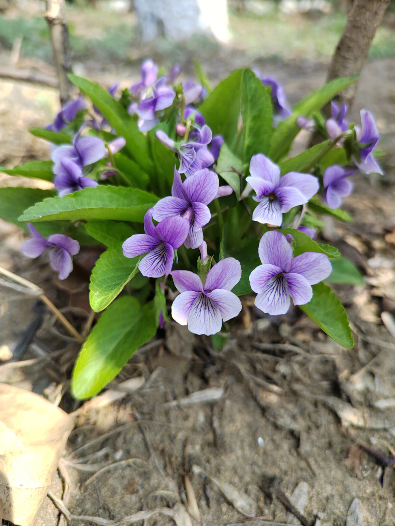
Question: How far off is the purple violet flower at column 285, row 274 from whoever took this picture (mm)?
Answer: Roughly 127 mm from the viewpoint.

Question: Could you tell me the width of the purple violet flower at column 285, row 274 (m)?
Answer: Just about 0.02 m.

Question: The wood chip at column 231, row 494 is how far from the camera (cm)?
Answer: Maybe 14 cm.

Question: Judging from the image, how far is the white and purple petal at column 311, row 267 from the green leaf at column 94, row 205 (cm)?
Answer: roughly 6 cm

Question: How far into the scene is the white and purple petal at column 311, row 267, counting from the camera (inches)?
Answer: It's about 5 in away.

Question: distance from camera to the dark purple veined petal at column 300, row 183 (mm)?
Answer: Roughly 136 mm.

